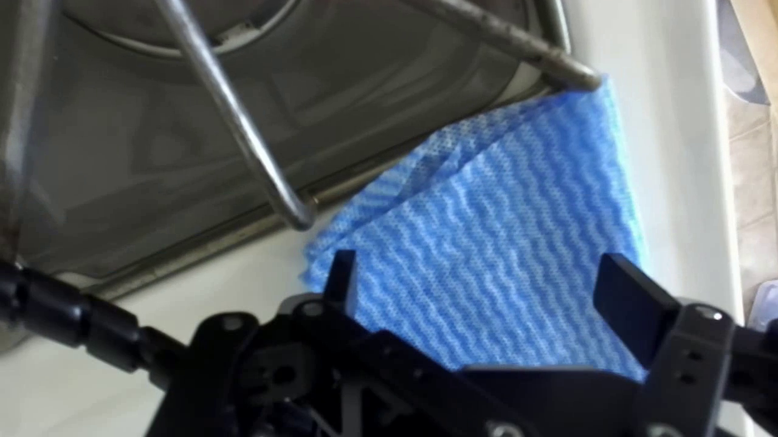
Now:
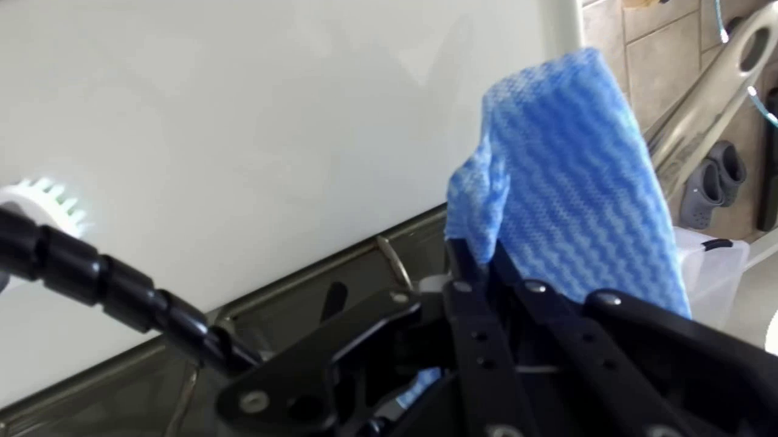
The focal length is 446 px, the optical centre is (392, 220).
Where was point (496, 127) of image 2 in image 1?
moved
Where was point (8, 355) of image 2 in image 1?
out of view
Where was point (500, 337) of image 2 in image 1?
on the gripper
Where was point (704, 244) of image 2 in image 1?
out of view
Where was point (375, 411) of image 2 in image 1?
on the gripper
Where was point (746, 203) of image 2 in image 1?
out of view
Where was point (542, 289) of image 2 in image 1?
on the gripper
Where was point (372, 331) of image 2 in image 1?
on the gripper
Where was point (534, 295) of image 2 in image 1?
on the gripper
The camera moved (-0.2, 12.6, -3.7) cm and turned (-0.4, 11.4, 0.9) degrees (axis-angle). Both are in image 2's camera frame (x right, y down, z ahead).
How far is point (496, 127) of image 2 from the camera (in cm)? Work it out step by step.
Same point in image 1: it moved, so can't triangulate
Estimated depth ≈ 14.4 cm
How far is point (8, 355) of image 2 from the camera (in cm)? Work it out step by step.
Same point in image 1: out of view, so can't triangulate
Estimated depth ≈ 22.8 cm
